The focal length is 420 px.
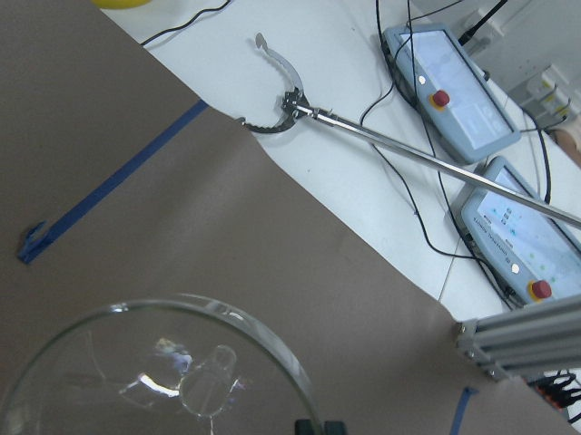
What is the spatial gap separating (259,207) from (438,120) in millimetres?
468

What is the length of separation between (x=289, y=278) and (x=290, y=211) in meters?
0.070

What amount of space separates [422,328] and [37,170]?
1.264 feet

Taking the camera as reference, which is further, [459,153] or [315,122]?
[459,153]

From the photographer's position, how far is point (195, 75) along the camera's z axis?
1.886ft

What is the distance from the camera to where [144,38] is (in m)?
0.559

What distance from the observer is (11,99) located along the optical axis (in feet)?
1.119

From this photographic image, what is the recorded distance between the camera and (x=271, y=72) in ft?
2.119

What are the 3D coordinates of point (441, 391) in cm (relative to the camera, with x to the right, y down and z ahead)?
(15.1, 17.2, 42.1)

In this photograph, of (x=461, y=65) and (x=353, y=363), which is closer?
(x=353, y=363)

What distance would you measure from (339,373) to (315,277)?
0.089 m

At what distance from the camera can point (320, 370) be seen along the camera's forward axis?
14.57 inches

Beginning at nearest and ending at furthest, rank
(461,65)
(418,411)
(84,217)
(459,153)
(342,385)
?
(84,217) → (342,385) → (418,411) → (459,153) → (461,65)

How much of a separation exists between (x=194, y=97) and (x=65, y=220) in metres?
0.178

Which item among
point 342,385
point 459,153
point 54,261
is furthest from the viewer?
point 459,153

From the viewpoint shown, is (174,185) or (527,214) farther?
(527,214)

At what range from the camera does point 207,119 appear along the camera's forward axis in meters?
0.421

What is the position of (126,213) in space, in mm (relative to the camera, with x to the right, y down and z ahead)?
(-135, -5, 347)

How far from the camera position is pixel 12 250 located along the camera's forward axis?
0.979ft

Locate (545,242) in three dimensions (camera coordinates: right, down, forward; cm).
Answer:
(45.2, 4.1, 74.7)

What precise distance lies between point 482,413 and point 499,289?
294 millimetres

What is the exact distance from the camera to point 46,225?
31.6cm

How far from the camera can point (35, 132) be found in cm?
33.9
